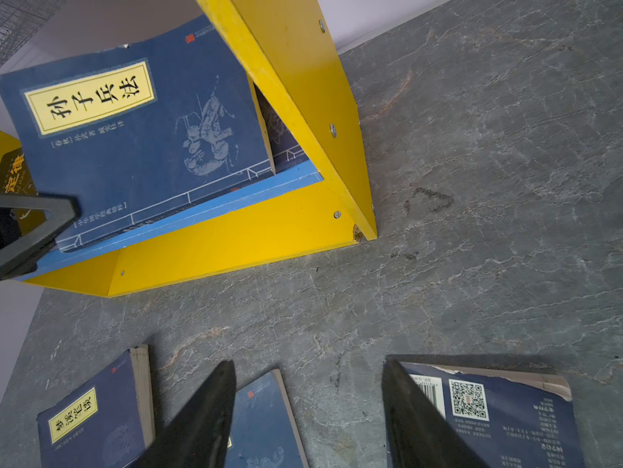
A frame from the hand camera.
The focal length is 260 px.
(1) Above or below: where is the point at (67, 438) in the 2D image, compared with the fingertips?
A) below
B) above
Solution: A)
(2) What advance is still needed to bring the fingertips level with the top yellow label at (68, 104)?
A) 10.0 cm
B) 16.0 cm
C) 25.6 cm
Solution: B)
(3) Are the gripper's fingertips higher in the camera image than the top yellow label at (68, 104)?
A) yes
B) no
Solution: B)
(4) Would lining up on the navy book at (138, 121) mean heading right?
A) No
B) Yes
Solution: A)
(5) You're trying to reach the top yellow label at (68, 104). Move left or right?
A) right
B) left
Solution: B)
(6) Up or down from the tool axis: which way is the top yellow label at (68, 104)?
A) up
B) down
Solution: A)
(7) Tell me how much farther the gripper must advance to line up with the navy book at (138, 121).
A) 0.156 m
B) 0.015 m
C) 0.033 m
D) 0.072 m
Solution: A)
